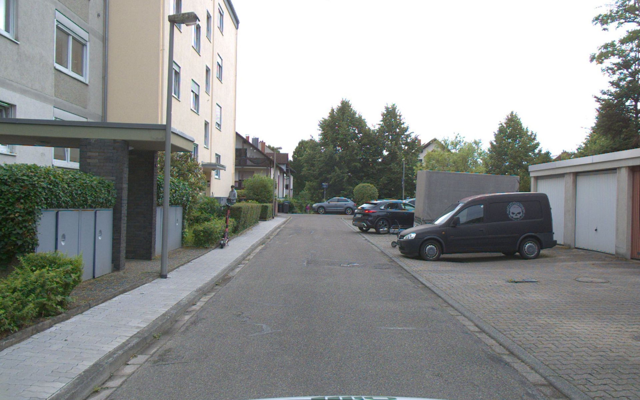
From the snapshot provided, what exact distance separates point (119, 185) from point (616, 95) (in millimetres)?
22074

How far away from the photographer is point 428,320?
22.3 feet

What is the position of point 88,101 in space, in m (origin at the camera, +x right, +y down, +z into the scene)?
(-8.03, -3.09, 18.23)

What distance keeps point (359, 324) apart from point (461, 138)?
3695 centimetres

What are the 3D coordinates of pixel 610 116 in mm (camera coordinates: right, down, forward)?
(12919, -3463, 24340)

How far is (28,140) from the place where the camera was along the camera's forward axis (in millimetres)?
10067

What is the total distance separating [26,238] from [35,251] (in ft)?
1.00

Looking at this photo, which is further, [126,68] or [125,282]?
[126,68]

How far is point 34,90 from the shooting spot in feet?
48.5

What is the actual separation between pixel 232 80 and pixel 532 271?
28.7 metres

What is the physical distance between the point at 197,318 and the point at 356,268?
5497 millimetres

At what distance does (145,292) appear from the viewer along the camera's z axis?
26.3 ft

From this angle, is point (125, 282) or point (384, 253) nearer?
point (125, 282)

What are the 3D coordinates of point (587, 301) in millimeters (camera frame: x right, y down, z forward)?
(3951, 1509, 8098)

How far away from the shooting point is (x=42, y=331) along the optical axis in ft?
17.8

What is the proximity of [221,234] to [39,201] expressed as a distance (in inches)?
364

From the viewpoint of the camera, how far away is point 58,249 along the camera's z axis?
7436 millimetres

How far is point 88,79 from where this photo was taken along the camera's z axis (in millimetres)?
18258

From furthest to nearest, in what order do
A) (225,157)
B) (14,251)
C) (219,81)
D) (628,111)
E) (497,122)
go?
(497,122) > (225,157) > (219,81) > (628,111) > (14,251)

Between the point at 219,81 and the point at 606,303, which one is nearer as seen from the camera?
the point at 606,303

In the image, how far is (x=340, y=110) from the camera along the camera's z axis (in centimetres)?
5613

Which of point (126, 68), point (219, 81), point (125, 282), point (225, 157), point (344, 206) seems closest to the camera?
point (125, 282)

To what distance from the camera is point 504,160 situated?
2198 inches
